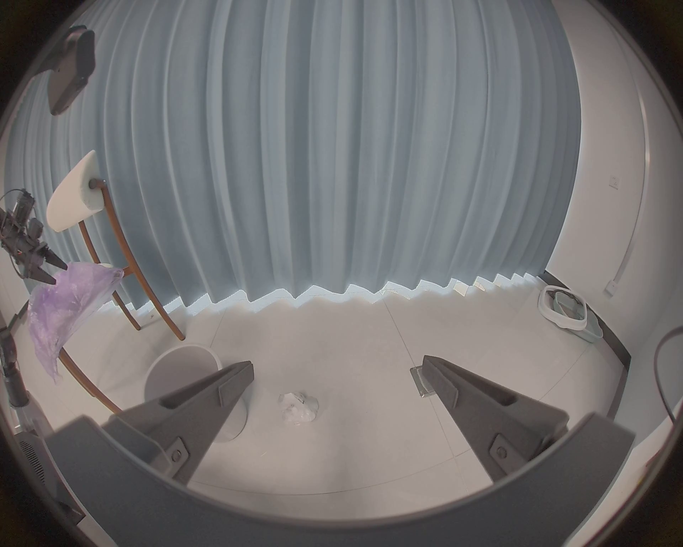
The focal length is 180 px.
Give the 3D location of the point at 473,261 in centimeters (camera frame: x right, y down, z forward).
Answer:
(72.9, -7.4, 87.4)

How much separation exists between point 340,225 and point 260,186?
353 millimetres

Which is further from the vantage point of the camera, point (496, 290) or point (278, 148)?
point (496, 290)

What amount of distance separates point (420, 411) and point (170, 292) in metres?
1.26

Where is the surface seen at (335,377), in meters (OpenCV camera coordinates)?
(-0.016, 0.347, 0.578)

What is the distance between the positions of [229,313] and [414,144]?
43.33 inches

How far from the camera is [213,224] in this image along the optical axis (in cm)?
68.1

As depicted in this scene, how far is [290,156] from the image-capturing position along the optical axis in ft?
1.79

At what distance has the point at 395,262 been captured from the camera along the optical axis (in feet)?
2.93

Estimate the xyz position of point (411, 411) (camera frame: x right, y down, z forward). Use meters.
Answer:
(0.219, 0.420, 0.468)

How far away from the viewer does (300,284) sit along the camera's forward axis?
0.86 meters

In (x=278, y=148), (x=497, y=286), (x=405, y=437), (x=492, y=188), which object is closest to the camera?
(x=405, y=437)

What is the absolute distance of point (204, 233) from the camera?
0.66 m

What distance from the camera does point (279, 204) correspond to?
65.0cm

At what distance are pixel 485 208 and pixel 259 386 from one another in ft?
3.96

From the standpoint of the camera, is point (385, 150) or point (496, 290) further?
point (496, 290)

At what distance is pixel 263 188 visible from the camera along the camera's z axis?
2.151 ft

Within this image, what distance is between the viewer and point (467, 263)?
883 millimetres

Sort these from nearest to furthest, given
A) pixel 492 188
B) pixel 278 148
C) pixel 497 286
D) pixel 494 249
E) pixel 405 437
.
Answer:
1. pixel 405 437
2. pixel 278 148
3. pixel 492 188
4. pixel 494 249
5. pixel 497 286

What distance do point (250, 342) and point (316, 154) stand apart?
0.78 metres

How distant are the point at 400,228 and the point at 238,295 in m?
0.87

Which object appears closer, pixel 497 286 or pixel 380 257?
pixel 380 257

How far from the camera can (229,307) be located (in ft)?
2.77
